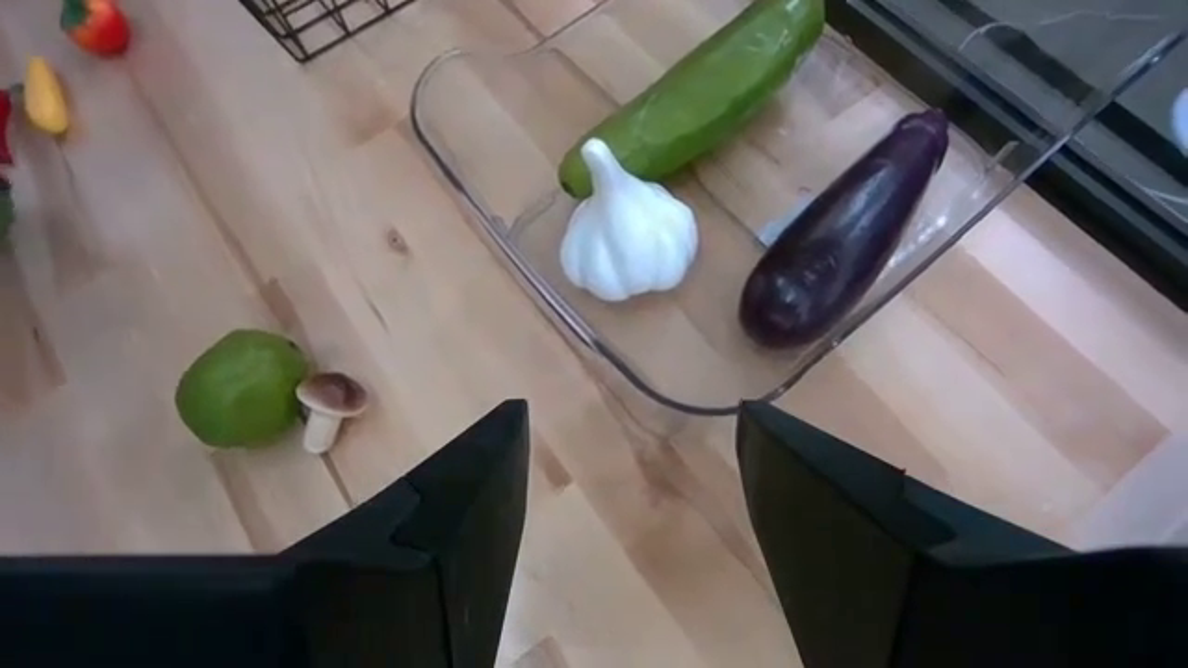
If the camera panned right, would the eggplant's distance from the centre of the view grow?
no
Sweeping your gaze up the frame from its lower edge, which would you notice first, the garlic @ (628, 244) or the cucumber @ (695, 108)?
the garlic
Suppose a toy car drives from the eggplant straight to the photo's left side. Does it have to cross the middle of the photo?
yes
